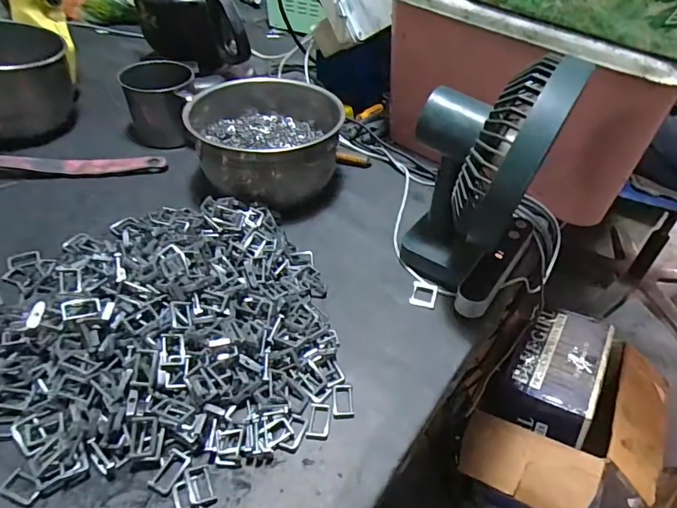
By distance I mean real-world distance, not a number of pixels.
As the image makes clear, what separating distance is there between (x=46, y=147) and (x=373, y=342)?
1.661ft

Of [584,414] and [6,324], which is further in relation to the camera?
[584,414]

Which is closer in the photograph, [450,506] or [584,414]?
[584,414]

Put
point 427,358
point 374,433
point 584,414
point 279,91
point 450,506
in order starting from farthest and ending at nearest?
point 450,506, point 584,414, point 279,91, point 427,358, point 374,433

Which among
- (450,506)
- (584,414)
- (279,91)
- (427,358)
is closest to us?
(427,358)

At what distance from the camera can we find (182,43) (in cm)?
64.6

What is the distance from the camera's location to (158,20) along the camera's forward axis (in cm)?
62.5

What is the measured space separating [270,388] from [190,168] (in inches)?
13.17

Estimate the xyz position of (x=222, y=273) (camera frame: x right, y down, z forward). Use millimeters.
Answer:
(-99, 17, 417)

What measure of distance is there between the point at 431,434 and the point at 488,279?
69.2 cm

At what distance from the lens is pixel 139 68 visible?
0.613m

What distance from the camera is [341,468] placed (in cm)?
33.1

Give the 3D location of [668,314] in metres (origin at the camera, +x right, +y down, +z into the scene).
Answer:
(0.966, 0.177, 1.296)

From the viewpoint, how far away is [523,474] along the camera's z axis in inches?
26.06

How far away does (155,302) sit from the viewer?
0.388 meters

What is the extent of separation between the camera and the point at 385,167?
0.588m

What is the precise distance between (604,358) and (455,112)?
57.4 cm

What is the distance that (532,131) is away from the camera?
0.991 feet

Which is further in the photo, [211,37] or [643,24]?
[211,37]

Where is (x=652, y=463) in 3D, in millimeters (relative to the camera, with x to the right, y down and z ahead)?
(488, 326, 690)

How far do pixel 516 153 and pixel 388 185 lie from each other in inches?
10.43

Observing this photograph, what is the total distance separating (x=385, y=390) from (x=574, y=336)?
0.553 meters

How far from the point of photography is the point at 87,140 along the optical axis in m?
0.676
